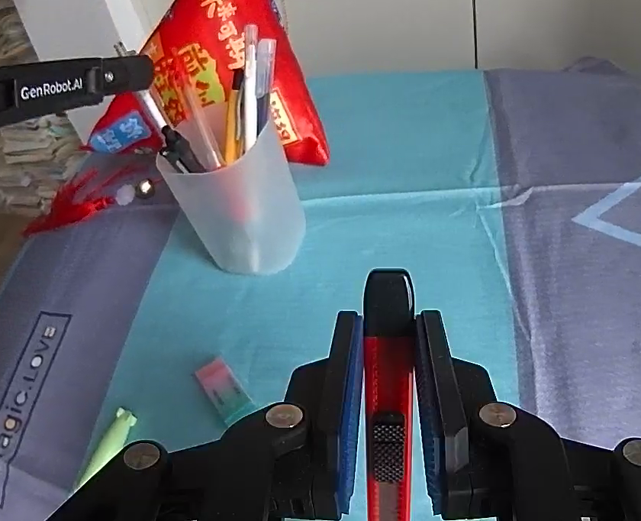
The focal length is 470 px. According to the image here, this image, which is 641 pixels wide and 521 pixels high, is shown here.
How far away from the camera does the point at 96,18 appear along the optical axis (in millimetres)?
626

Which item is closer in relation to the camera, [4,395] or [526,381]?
[526,381]

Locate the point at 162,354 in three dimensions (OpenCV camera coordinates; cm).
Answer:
(-10.4, 6.2, 29.3)

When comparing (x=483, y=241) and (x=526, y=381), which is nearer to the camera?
(x=526, y=381)

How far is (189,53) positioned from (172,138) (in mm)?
122

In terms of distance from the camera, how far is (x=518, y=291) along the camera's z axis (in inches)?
10.25

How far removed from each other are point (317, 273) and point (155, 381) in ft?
0.419

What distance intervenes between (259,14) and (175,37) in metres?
0.068

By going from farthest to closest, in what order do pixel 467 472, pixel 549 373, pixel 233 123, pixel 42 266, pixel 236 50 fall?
pixel 42 266
pixel 236 50
pixel 233 123
pixel 549 373
pixel 467 472

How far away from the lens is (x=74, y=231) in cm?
39.4

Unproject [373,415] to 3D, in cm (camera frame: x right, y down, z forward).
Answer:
(1.2, 3.8, 11.0)

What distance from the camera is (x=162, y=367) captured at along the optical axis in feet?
0.938

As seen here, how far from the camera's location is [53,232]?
39.9 cm

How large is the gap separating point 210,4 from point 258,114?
11.8 cm

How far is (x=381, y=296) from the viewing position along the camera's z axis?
11.9cm

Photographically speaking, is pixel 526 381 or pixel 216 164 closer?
pixel 526 381

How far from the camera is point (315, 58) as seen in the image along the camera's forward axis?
0.674 meters

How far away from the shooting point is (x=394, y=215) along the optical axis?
320 mm

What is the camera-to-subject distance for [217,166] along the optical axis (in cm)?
28.8

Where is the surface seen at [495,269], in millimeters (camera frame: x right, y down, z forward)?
(106, 7, 274)

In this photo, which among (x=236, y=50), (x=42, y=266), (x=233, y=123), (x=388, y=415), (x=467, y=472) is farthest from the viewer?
(x=42, y=266)

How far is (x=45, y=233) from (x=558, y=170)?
45.5cm

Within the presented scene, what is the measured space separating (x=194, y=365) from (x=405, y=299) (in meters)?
0.201
